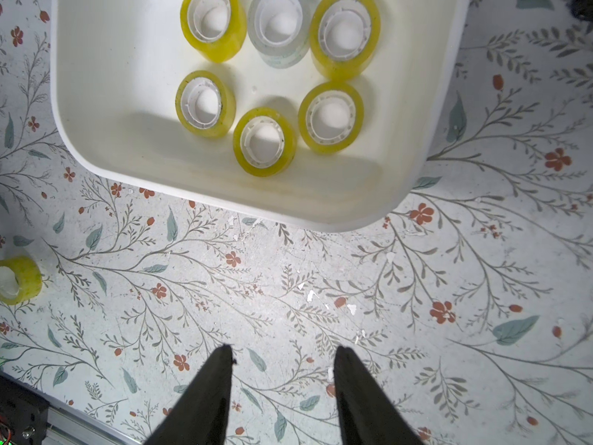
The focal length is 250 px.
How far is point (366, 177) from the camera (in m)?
0.197
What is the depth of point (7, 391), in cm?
31.4
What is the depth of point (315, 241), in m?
0.216
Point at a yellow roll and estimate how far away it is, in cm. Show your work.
Pixel: (342, 58)
Edges: (310, 40), (377, 40)
Size in the image = 377 - 310 = 67 px
Real size ≈ 4.6 cm
Depth = focal length · real size / size in the image = 250 · 4.6 / 67 = 17.2 cm
